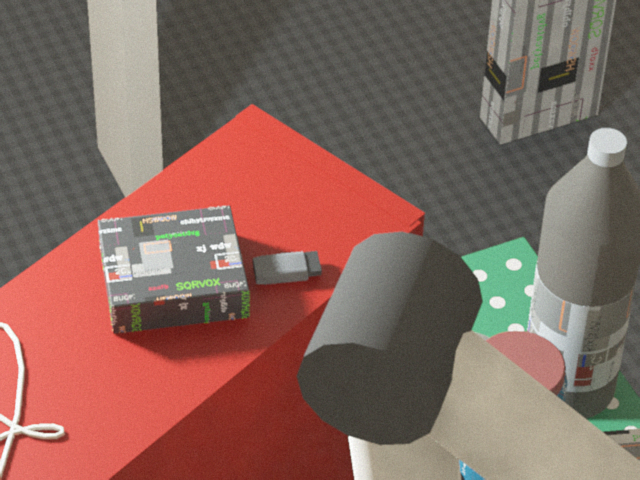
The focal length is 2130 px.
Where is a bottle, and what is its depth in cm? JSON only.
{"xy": [589, 270], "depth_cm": 181.3}
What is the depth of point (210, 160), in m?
1.471
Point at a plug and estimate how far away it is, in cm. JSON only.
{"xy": [286, 267], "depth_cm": 138.8}
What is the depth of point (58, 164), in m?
3.505
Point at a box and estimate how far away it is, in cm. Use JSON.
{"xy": [173, 269], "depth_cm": 136.2}
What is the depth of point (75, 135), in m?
3.554
